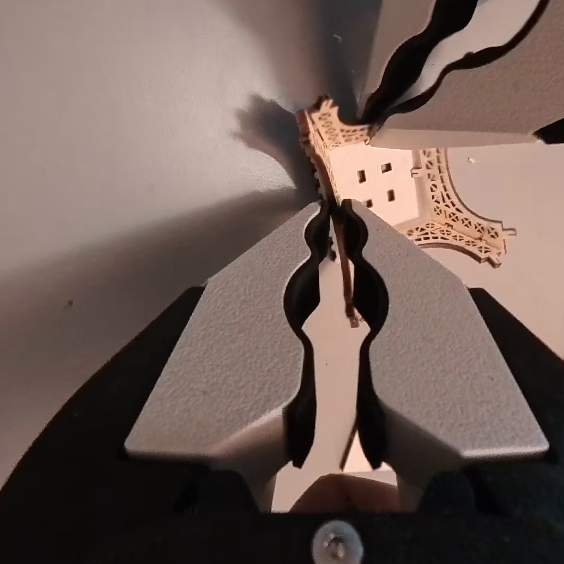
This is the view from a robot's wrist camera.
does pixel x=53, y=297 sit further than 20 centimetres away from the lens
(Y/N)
N
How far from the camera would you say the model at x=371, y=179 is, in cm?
Close to 15.3 centimetres.
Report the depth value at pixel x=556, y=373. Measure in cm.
Roughly 7.2 centimetres.
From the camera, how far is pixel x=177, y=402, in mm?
Roughly 75 millimetres from the viewpoint.
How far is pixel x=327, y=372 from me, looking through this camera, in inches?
The depth is 7.1 inches.
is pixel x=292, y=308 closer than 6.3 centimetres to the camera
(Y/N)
N
